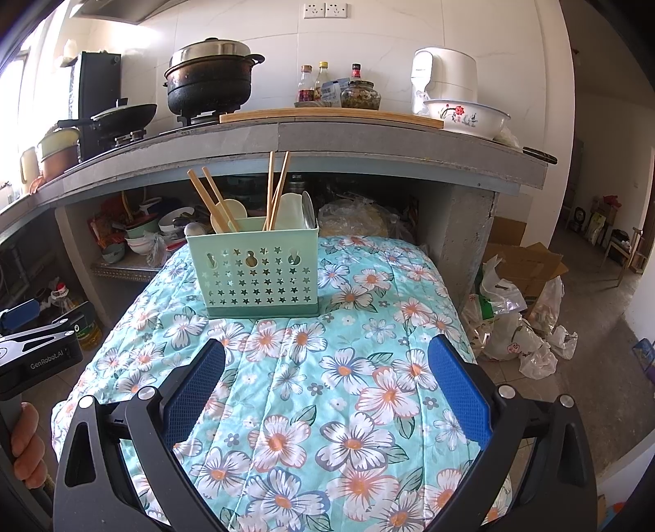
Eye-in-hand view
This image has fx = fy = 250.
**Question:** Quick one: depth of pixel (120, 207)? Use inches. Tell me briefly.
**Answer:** In this image, the depth of pixel (120, 207) is roughly 34.5 inches.

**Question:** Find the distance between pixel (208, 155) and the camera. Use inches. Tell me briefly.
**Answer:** Looking through the camera, pixel (208, 155) is about 17.1 inches away.

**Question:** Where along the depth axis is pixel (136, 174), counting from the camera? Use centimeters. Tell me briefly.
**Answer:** The depth of pixel (136, 174) is 45.4 centimeters.

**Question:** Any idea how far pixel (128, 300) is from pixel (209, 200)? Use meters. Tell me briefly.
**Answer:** A string stretched from pixel (128, 300) to pixel (209, 200) would measure 1.095 meters.

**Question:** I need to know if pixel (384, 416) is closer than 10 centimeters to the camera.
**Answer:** no

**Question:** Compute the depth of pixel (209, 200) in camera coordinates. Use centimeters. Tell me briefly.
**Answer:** The camera is separated from pixel (209, 200) by 30.7 centimeters.

